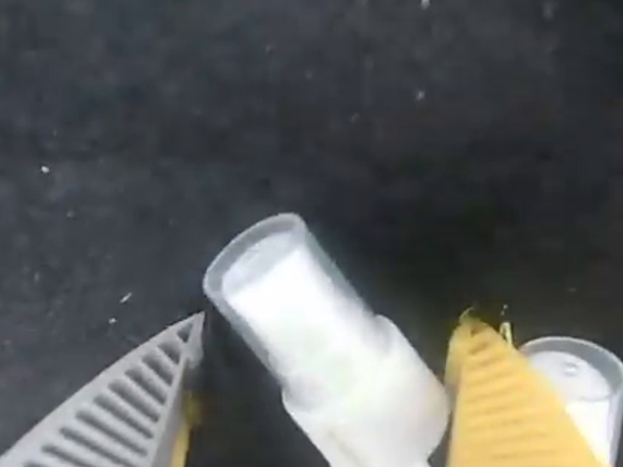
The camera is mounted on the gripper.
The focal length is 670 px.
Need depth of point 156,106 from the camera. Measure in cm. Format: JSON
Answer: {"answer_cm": 10.4}
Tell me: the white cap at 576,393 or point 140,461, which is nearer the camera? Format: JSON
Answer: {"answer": "point 140,461"}
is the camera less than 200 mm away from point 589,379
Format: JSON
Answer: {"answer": true}
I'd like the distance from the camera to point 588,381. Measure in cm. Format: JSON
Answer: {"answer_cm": 12.5}
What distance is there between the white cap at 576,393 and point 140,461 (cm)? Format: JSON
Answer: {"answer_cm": 7.9}
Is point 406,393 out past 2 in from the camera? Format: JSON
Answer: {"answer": true}
